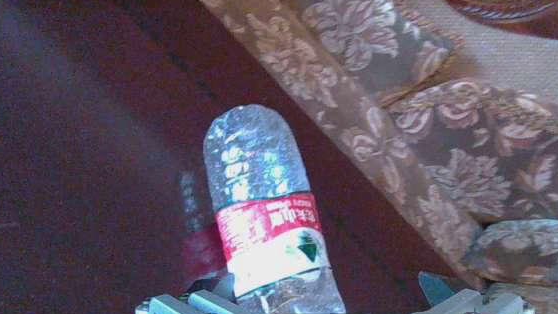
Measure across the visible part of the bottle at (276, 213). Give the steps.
Real size ≈ 6.2 cm
Edges: (219, 230), (315, 202)
Size in the image = √((315 − 219)² + (230 − 202)²) = 100 px
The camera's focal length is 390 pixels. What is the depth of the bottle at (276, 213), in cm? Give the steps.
Depth = focal length × real size / size in the image = 390 × 6.2 / 100 = 24.2 cm
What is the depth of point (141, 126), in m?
0.26
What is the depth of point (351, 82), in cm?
124.6
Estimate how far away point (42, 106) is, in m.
0.23
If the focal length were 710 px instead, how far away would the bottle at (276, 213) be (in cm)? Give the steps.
Depth = focal length × real size / size in the image = 710 × 6.2 / 100 = 44.0 cm
